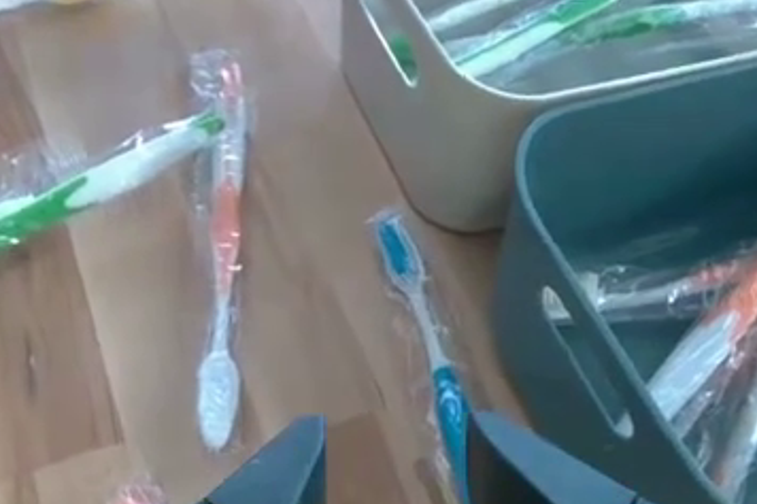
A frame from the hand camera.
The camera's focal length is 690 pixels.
Q: is the grey bin seen at (x=694, y=152) more right than the gripper fingers
(1) No
(2) Yes
A: 2
Q: Within 0.04 metres, is the end effector aimed at the orange-and-white toothbrush seen at (x=215, y=73)?
(1) No
(2) Yes
A: 1
Q: How far should I advance the hand so its fingertips are level with the orange-and-white toothbrush seen at (x=215, y=73)?
(1) 0.155 metres
(2) 0.239 metres
(3) 0.369 metres
(4) 0.100 metres
A: 2
Q: The blue toothbrush seen at (x=405, y=269): nearer than 0.072 metres to the end effector's fingertips?
(1) Yes
(2) No
A: 2
